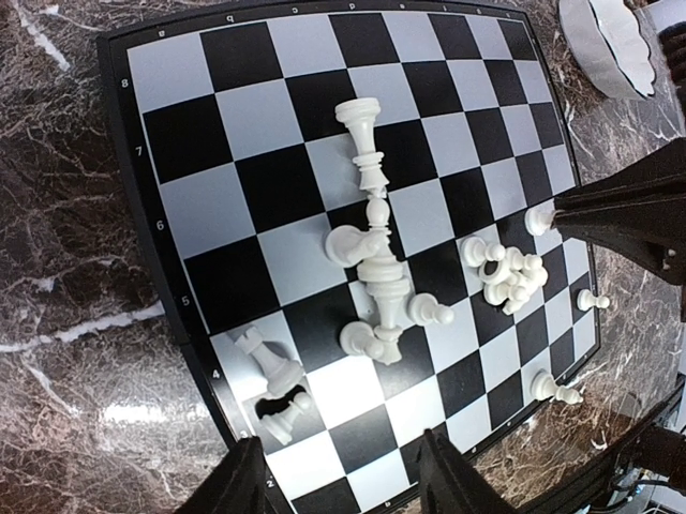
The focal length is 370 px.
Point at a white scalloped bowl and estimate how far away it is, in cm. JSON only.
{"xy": [611, 50], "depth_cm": 20.9}
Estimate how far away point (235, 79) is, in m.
0.14
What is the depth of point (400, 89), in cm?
16.9
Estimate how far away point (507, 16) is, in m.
0.20
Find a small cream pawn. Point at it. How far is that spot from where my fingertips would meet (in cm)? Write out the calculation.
Where the fingertips would meet: at (342, 453), depth ≈ 9.2 cm
Small cream pawn: at (424, 311), depth ≈ 16.7 cm
Ahead = object depth − fingertip depth = 16.7 − 9.2 = 7.5 cm
Right of the fingertips ≈ 4.0 cm
Down from the fingertips ≈ -2.9 cm
Total distance = √(ahead² + right² + down²) = √(7.5² + 4.0² + (-2.9)²) = 9.0 cm
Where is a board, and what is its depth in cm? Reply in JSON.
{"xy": [234, 149], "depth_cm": 14.3}
